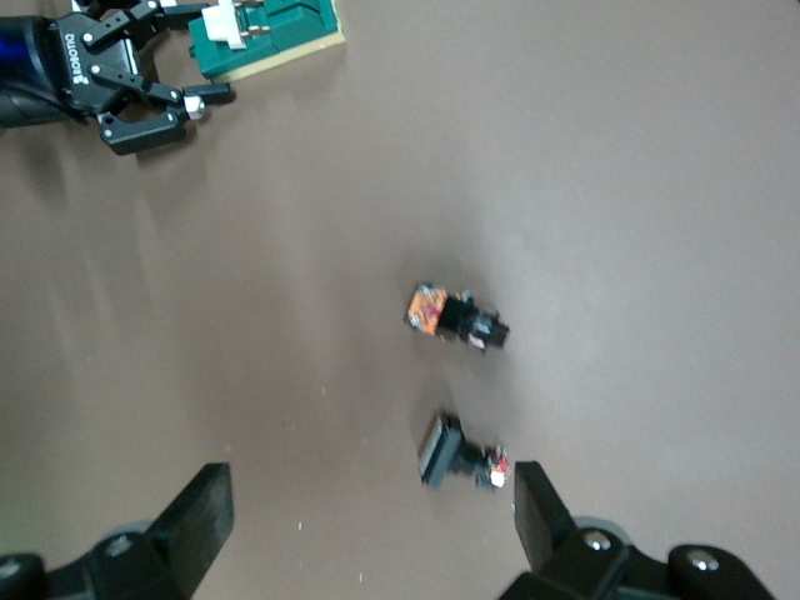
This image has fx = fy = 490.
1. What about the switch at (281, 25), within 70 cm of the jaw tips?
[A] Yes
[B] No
[A]
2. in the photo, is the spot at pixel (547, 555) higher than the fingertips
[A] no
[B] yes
[A]
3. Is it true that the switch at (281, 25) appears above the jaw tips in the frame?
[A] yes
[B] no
[A]
